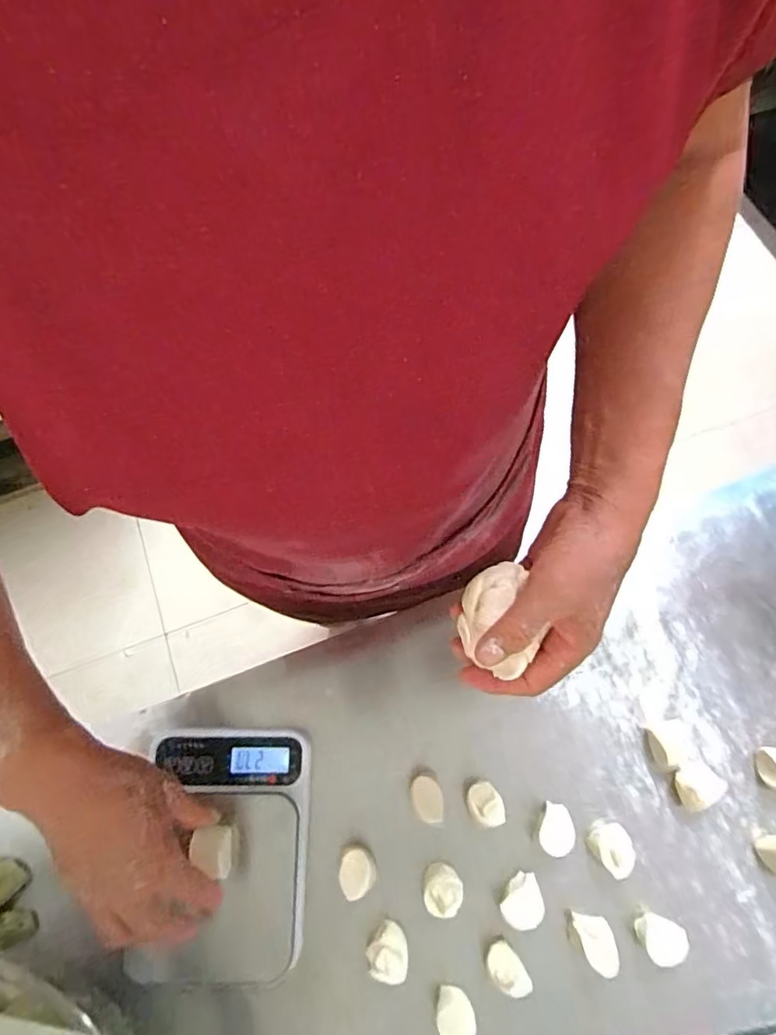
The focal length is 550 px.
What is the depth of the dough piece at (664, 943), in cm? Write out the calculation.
Opposite edges: (646, 911), (680, 964)
True size ≈ 5.5 cm
Size in the image = √((680 − 646)² + (964 − 911)²) = 63 px
Distance from the camera = focal length × true size / size in the image = 550 × 5.5 / 63 = 48.0 cm
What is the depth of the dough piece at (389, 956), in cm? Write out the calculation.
Opposite edges: (387, 919), (387, 985)
True size ≈ 5.6 cm
Size in the image = 985 − 919 = 66 px
Distance from the camera = focal length × true size / size in the image = 550 × 5.6 / 66 = 46.7 cm
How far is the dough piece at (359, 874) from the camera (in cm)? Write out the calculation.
Opposite edges: (357, 845), (357, 901)
True size ≈ 4.9 cm
Size in the image = 901 − 845 = 56 px
Distance from the camera = focal length × true size / size in the image = 550 × 4.9 / 56 = 48.1 cm
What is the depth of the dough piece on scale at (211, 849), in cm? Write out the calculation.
Opposite edges: (215, 823), (215, 880)
True size ≈ 4.7 cm
Size in the image = 880 − 823 = 57 px
Distance from the camera = focal length × true size / size in the image = 550 × 4.7 / 57 = 45.4 cm
